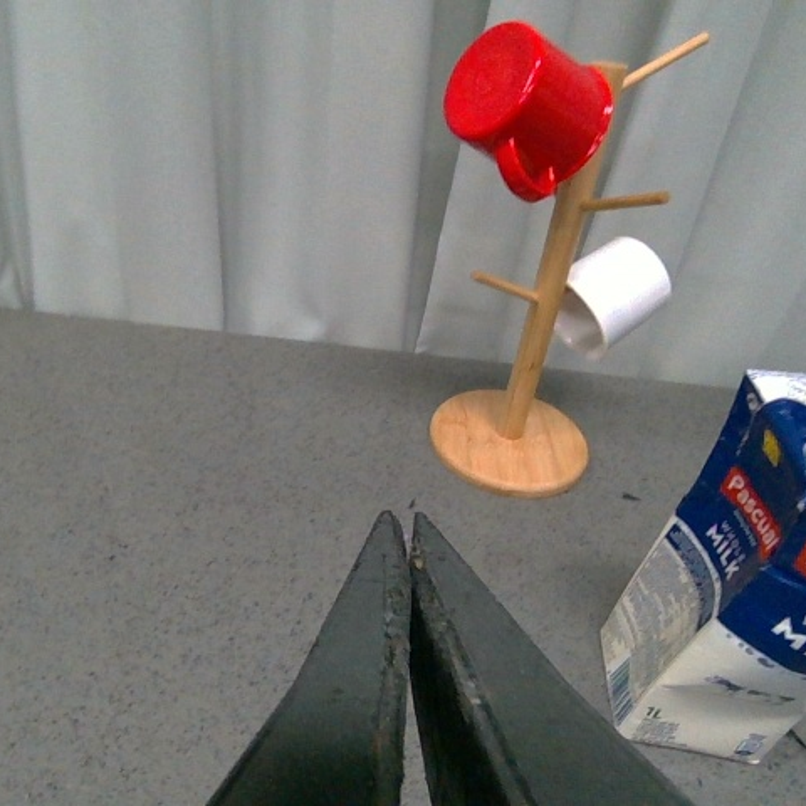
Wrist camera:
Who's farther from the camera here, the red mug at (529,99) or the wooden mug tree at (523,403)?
Farther: the wooden mug tree
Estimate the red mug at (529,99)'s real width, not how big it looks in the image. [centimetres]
I'd estimate 9.4 centimetres.
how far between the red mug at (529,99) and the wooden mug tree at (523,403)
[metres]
Estimated: 0.248 metres.
